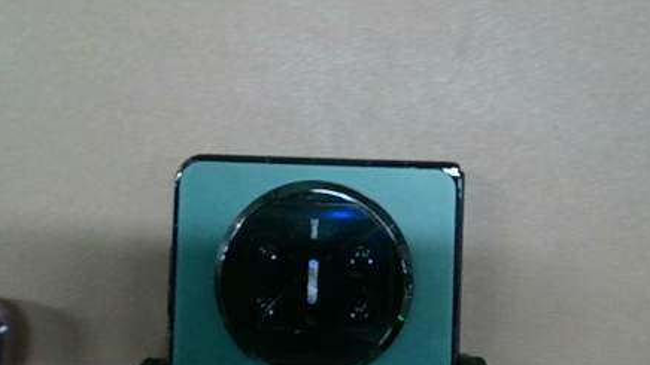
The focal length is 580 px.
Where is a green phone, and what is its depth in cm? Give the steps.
Position in the image: (316, 280)
Opposite edges: (170, 333), (456, 341)
Apparent size = √((456 − 170)² + (341 − 333)²) = 286 px
Real size ≈ 6.8 cm
Distance from the camera = focal length × real size / apparent size = 580 × 6.8 / 286 = 13.8 cm
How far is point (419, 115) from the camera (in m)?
0.15
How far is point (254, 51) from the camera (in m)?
0.15
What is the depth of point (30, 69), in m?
0.15
